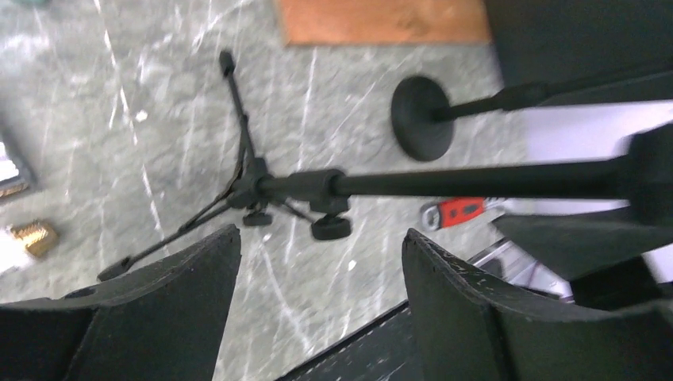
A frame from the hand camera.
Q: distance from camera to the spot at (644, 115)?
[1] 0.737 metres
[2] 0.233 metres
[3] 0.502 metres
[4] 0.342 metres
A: [3] 0.502 metres
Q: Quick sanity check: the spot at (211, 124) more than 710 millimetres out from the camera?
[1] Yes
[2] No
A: [2] No
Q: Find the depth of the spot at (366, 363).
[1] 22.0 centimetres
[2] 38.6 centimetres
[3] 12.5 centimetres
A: [2] 38.6 centimetres
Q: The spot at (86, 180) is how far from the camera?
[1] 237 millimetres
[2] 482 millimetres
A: [1] 237 millimetres
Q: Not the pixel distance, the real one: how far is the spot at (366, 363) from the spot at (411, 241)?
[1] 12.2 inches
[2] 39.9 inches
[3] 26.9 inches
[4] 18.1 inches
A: [1] 12.2 inches
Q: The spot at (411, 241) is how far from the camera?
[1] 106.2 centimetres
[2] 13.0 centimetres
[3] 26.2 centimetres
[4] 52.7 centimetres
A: [2] 13.0 centimetres
